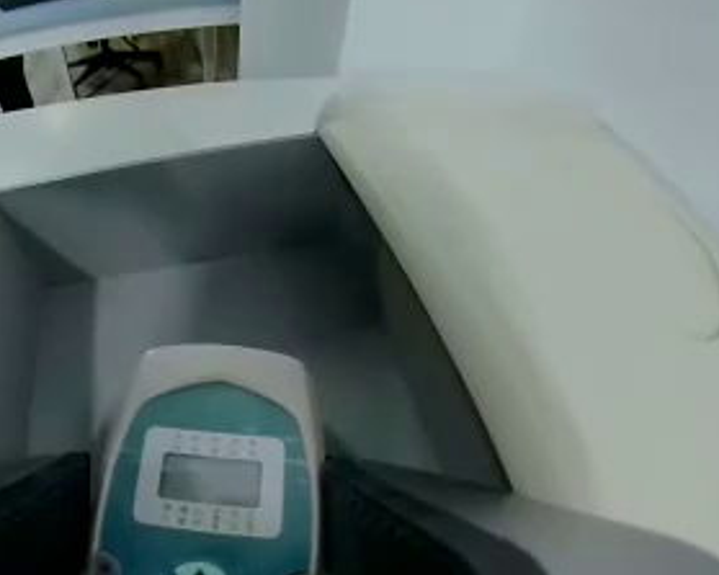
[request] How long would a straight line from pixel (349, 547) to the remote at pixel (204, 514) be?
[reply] 33 mm
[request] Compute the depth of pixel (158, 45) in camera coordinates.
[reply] 1881 mm
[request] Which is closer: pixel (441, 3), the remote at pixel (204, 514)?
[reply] The remote at pixel (204, 514)
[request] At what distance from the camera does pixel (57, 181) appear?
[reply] 98 mm
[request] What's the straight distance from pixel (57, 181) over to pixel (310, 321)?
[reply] 106 mm
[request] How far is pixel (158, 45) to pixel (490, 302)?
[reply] 2595 mm
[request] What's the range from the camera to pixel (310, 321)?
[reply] 152 mm
